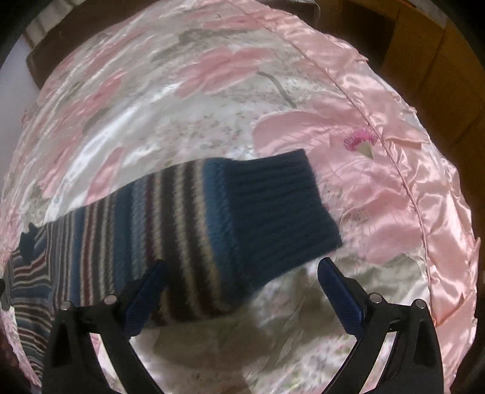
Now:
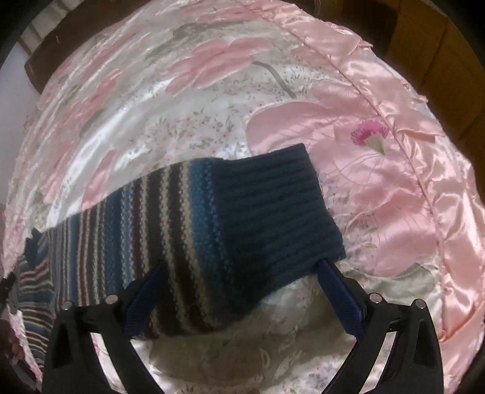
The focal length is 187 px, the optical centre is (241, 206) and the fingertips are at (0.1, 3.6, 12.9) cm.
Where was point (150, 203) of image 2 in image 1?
[163, 196]
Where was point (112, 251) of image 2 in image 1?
[122, 241]
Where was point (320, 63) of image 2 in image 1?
[318, 76]
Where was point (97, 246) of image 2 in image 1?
[105, 237]
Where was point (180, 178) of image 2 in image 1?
[194, 174]
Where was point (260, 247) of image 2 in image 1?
[266, 237]
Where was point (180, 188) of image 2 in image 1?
[194, 183]
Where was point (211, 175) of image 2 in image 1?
[223, 173]
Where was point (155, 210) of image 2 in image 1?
[169, 203]
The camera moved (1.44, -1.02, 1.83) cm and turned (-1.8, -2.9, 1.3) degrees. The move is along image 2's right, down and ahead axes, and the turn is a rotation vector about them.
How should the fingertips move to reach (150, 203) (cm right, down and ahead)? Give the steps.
In image 1: (163, 196)
Lens distortion: too large to triangulate
Depth ≈ 14.0 cm
Right of the camera ≈ -7.5 cm
Down from the camera ≈ -0.2 cm
From the fingertips = (right, down, depth) − fingertips = (-7.5, -0.2, 14.0) − (0.1, 3.6, 12.9) = (-7.6, -3.8, 1.1) cm
Would the fingertips close on that exact spot? no
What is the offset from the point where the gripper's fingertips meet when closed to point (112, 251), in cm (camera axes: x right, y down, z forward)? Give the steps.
In image 1: (122, 241)
Lens distortion: too large to triangulate
Depth ≈ 13.8 cm
Right of the camera ≈ -11.8 cm
Down from the camera ≈ 4.1 cm
From the fingertips = (right, down, depth) − fingertips = (-11.8, 4.1, 13.8) − (0.1, 3.6, 12.9) = (-11.9, 0.5, 0.9) cm
Would the fingertips close on that exact spot? no
